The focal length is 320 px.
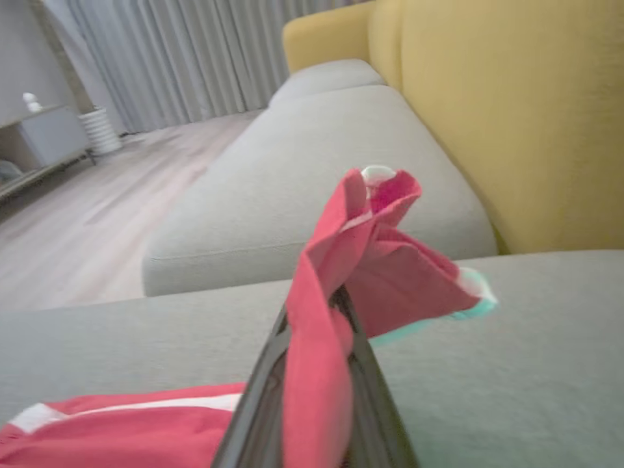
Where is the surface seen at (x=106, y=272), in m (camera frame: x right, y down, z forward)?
(-0.756, 0.140, 1.169)

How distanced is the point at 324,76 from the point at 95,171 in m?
1.950

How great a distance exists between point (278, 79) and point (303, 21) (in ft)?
2.988

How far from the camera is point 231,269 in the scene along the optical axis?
47.9cm

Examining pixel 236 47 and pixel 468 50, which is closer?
pixel 468 50

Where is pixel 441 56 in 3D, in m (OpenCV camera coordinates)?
(0.296, -0.406, 0.755)

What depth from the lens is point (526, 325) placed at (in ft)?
0.740

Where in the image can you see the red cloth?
[365,260]

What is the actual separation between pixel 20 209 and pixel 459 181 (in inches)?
104.42

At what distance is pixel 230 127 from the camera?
9.389 ft

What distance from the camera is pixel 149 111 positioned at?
3452 millimetres

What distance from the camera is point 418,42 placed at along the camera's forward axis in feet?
3.209

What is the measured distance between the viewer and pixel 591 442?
15.1 centimetres

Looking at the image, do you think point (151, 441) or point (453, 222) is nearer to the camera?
point (151, 441)

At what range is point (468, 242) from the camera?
443mm

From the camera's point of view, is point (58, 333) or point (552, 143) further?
point (552, 143)

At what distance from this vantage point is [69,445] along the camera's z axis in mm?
138

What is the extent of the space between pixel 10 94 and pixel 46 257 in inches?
72.67
